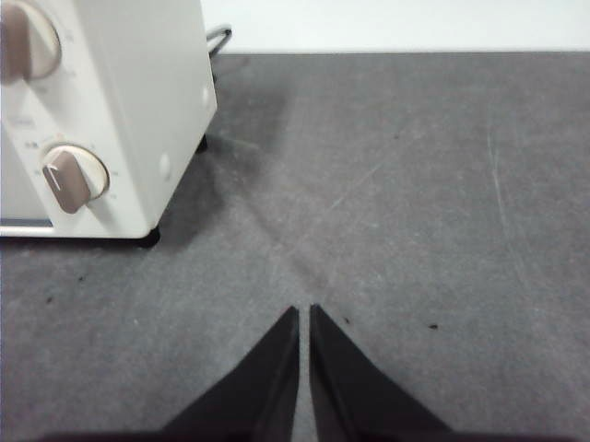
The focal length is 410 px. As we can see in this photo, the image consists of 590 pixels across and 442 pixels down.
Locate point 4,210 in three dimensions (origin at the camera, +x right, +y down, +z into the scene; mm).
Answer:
(-195, -6, 272)

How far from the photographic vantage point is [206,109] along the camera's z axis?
385mm

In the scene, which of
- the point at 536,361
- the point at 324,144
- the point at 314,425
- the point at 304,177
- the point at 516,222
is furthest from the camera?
the point at 324,144

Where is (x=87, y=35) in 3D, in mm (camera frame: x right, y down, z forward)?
(-102, -87, 197)

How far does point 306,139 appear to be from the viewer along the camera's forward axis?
43.0cm

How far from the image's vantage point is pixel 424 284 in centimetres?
27.1

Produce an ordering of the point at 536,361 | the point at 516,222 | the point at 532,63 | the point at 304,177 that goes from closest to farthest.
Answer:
the point at 536,361, the point at 516,222, the point at 304,177, the point at 532,63

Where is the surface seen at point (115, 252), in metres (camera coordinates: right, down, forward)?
(-0.135, 0.024, 0.303)

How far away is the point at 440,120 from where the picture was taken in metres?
0.454

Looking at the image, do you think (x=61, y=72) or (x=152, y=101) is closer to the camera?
(x=61, y=72)

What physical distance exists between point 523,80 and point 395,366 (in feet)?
1.517

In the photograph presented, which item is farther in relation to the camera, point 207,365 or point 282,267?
point 282,267

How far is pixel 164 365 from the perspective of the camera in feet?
0.760

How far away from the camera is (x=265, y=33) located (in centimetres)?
63.0

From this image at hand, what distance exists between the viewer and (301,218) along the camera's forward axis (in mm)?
328

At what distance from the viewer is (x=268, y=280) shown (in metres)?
0.279

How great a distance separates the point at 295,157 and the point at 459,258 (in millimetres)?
183

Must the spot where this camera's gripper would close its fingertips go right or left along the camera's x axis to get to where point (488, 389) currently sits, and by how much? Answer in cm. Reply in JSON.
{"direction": "right", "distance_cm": 9.4}

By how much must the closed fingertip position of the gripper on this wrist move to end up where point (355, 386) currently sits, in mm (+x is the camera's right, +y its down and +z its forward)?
(9, 2, -45)

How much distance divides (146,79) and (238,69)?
1.196ft

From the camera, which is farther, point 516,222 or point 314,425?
point 516,222

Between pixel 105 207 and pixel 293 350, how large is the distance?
0.204m

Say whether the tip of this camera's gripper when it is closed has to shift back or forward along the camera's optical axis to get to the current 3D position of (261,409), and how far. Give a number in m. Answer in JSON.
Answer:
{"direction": "back", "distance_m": 0.052}

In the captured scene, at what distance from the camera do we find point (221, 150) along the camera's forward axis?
41.7 cm

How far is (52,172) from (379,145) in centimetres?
28.8

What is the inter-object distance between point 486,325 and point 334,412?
194 millimetres

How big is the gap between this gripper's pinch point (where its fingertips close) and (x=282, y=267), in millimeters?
165
